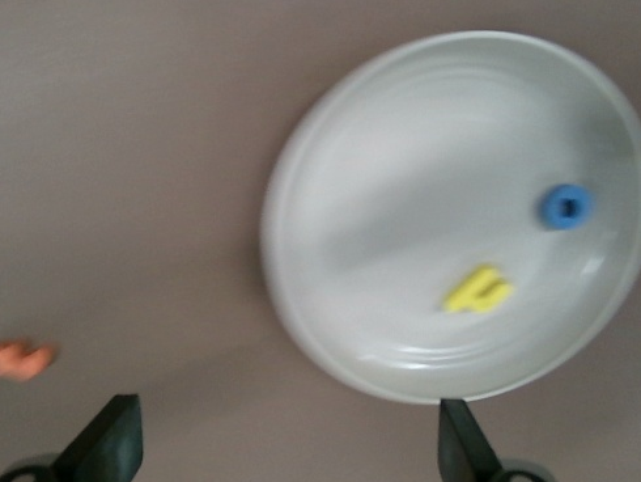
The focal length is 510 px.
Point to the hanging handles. This photo doesn't show any hanging handles.
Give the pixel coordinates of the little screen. I don't see any little screen in this image.
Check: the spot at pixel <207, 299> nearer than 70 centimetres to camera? Yes
